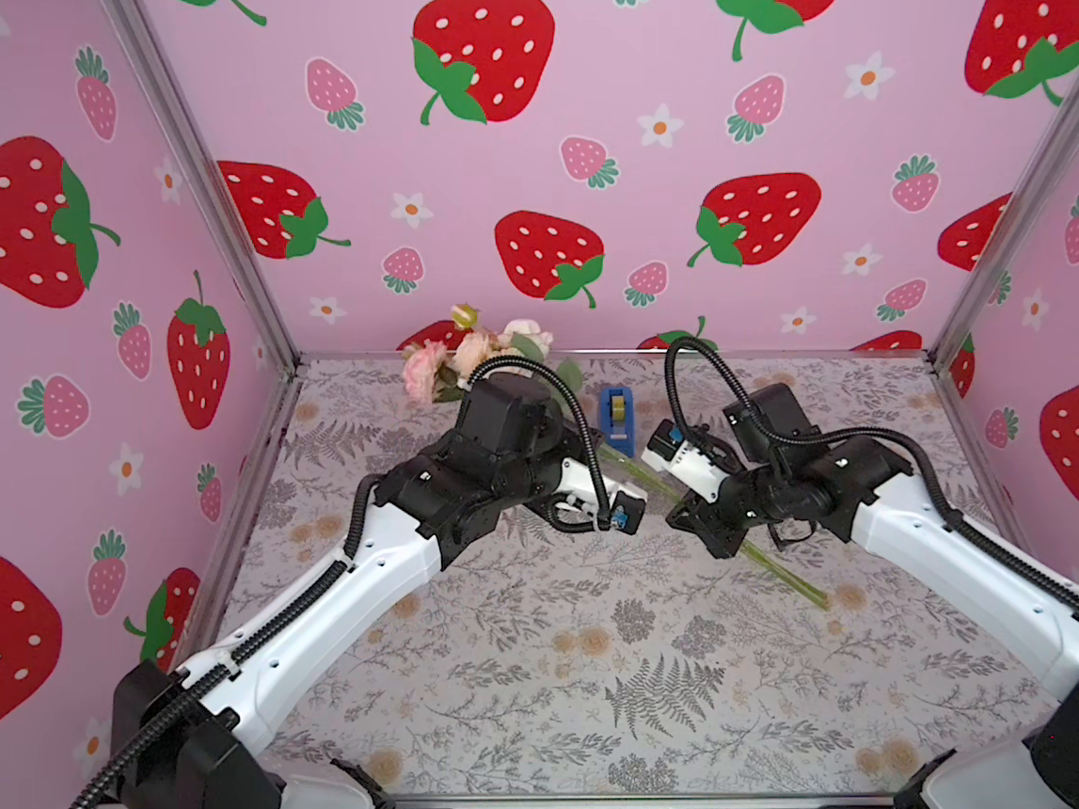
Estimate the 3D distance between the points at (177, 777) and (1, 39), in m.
0.701
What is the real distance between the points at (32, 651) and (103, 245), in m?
0.449
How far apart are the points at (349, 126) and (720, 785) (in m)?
0.969
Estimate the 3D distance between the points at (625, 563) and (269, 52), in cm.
81.0
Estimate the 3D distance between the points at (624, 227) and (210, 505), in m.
0.759
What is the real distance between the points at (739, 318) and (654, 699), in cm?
66.2
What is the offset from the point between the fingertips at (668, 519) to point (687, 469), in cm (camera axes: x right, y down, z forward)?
0.9, -6.4, -8.5
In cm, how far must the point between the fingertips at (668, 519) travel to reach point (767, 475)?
17.3
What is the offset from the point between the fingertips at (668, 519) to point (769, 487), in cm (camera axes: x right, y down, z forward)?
7.7, -5.2, -15.0
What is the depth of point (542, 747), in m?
0.821
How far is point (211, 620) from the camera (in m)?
0.942
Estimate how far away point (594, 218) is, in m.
1.060
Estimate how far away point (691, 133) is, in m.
0.963
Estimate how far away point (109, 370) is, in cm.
82.5
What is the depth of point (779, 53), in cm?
87.8
